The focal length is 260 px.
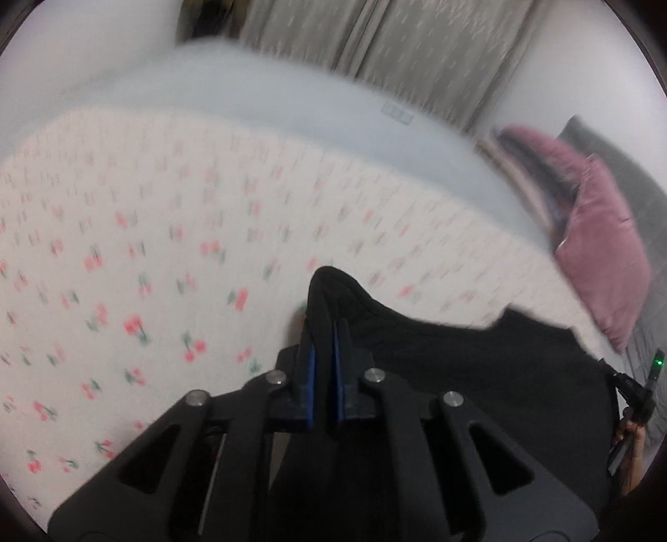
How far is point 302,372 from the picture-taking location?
0.086 meters

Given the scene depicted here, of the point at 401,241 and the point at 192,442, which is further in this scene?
the point at 401,241

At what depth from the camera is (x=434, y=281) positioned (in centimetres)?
21.7

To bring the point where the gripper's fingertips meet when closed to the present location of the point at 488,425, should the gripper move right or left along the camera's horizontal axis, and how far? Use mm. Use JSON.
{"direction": "right", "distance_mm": 50}

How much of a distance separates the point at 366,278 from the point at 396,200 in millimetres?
145

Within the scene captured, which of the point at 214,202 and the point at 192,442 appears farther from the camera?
the point at 214,202

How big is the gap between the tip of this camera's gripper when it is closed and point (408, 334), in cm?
6.8

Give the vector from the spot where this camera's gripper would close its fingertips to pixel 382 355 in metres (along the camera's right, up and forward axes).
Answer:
(0.038, -0.021, 0.023)

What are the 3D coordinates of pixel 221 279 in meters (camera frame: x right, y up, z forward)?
(-0.063, -0.007, 0.148)

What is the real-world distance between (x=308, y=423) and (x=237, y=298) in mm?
94

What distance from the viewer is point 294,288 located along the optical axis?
0.163 m

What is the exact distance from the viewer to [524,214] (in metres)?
0.567

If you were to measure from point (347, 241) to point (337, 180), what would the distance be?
0.323 feet

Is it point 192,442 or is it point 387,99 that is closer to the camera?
point 192,442

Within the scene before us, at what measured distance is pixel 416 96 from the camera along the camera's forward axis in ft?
4.876

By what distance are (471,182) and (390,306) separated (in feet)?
1.597

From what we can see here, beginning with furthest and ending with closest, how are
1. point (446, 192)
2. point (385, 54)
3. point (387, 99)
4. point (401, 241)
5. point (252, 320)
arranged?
point (385, 54), point (387, 99), point (446, 192), point (401, 241), point (252, 320)

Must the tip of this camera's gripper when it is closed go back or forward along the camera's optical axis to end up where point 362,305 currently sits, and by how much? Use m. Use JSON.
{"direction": "forward", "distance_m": 0.031}

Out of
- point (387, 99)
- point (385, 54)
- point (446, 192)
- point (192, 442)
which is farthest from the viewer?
point (385, 54)

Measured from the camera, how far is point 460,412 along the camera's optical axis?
0.203 ft

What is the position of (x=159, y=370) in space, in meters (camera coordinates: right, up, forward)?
(-0.082, -0.052, 0.101)

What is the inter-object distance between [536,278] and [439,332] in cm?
32.8

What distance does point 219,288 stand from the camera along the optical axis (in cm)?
14.4

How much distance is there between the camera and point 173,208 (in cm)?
16.8

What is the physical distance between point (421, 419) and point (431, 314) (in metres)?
0.135

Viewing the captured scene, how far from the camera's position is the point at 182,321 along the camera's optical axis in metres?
0.122

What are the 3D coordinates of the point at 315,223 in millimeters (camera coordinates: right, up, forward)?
(-7, 37, 211)
